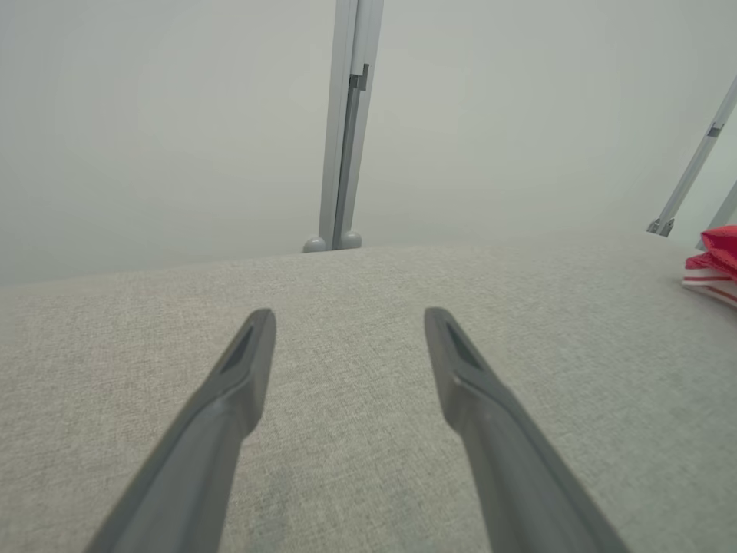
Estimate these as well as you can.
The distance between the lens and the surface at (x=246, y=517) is thirteen centimetres.
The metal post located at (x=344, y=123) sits fifty-eight centimetres from the camera.
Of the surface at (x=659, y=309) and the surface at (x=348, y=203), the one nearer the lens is the surface at (x=659, y=309).
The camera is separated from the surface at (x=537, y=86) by sixty-nine centimetres.
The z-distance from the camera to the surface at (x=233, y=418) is seven centimetres.
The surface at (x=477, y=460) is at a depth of seven centimetres.
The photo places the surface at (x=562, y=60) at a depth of sixty-eight centimetres.
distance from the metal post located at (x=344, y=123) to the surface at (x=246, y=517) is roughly fifty-five centimetres
